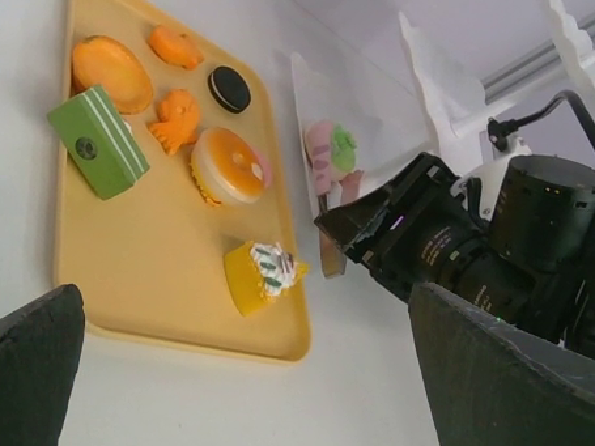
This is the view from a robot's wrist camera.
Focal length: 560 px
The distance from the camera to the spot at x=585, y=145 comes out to 88.6 centimeters.
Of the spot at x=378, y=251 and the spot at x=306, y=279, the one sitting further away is the spot at x=306, y=279.
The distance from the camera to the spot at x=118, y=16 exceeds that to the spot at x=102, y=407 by 15.6 centimeters.
